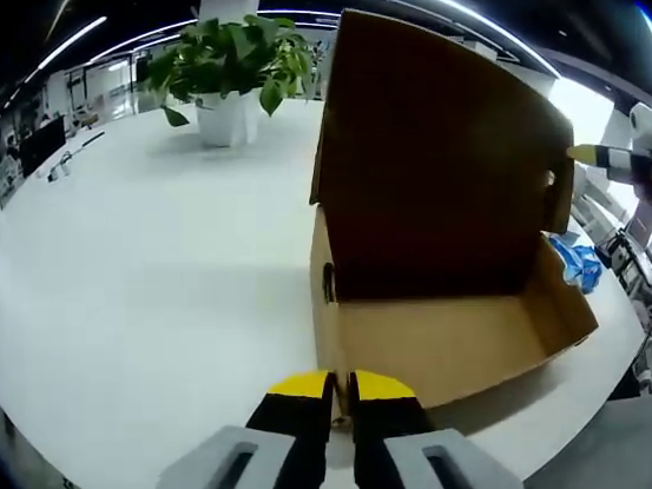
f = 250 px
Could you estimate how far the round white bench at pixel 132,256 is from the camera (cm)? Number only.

24.3

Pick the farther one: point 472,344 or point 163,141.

point 163,141

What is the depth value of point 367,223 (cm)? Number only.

19.9

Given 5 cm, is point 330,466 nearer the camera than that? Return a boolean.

false

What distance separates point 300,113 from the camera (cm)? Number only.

72.7

